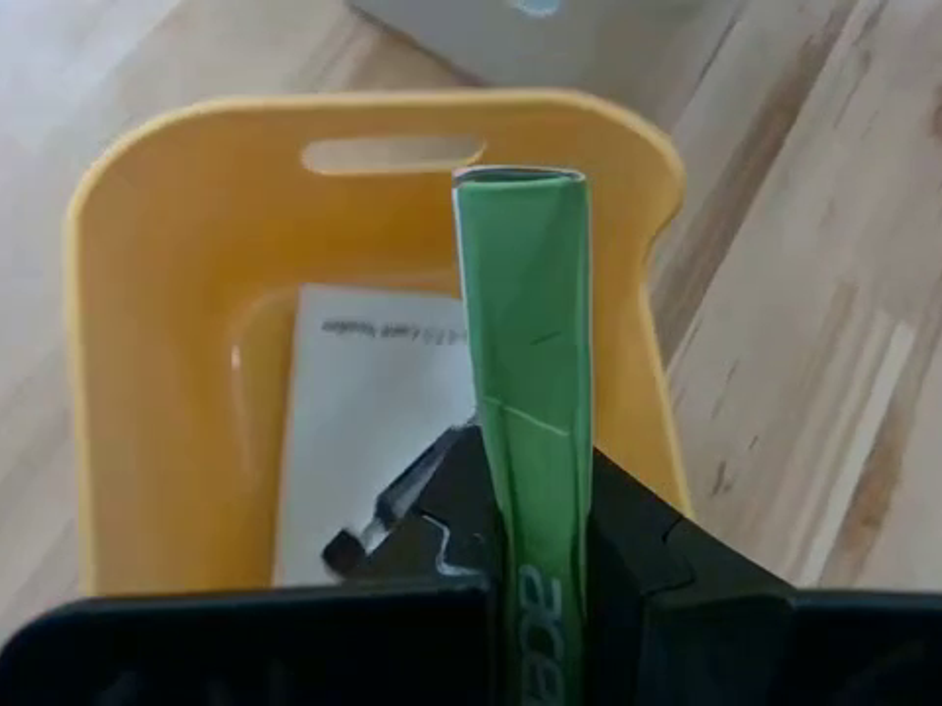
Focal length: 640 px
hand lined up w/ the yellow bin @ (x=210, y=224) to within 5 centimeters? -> no
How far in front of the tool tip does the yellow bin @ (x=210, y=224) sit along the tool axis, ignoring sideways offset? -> Around 7.8 centimeters forward.
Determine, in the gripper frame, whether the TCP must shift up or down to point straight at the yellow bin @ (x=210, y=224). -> It's up in the gripper's frame.
